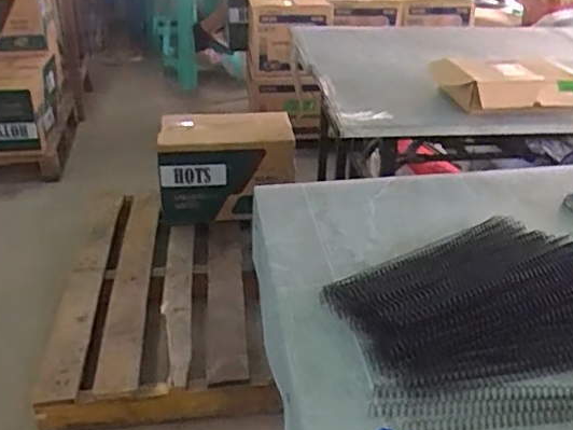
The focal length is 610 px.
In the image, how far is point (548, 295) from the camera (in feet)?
1.937

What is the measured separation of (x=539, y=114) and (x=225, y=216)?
1.136 m

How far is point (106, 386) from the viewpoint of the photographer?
1.606 metres

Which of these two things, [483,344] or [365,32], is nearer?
[483,344]

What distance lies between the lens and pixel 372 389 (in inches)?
20.40

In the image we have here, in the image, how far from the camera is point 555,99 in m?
1.450

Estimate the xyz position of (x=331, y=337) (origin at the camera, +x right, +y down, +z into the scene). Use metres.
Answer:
(0.042, 0.114, 0.572)

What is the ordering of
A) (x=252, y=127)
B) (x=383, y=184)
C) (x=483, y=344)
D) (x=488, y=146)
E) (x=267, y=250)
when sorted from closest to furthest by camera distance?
1. (x=483, y=344)
2. (x=267, y=250)
3. (x=383, y=184)
4. (x=488, y=146)
5. (x=252, y=127)

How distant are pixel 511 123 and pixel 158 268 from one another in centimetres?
115.5

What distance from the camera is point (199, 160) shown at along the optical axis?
7.036 ft

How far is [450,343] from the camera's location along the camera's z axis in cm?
55.4

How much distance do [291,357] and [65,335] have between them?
4.905ft

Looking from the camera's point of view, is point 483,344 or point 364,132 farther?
point 364,132

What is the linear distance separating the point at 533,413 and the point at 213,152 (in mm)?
1746

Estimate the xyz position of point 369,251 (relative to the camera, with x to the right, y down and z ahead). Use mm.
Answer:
(97, 43, 713)

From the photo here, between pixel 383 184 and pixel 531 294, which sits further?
pixel 383 184

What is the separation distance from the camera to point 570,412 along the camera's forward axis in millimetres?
498

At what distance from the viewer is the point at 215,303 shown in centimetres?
188.8

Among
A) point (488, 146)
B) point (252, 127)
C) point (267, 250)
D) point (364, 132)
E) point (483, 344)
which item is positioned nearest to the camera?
point (483, 344)

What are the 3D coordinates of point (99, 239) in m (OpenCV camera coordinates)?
(-0.652, 0.086, 2.187)

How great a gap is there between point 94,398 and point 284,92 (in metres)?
1.769

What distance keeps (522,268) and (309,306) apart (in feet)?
0.723

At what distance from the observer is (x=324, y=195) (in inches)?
33.05
